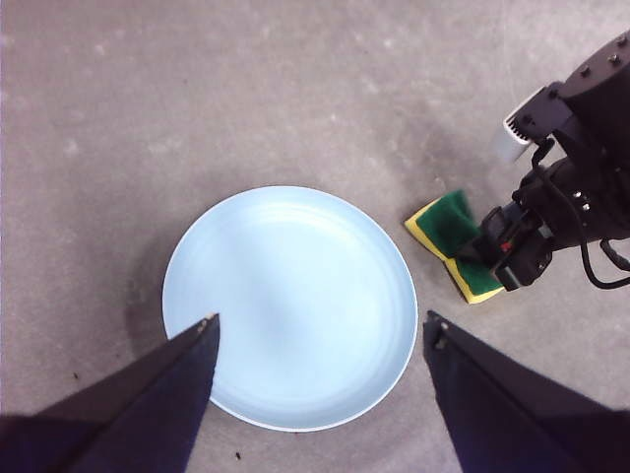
**Relative to my gripper, is the plate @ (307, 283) on the left or the right?**
left

**Moving forward 73 cm along where it's aimed, does the hand stay short of the sponge?**
no

**How far laterally do the gripper fingers have to travel to be aligned with the sponge? I need it in centimetres.**
right 11.3

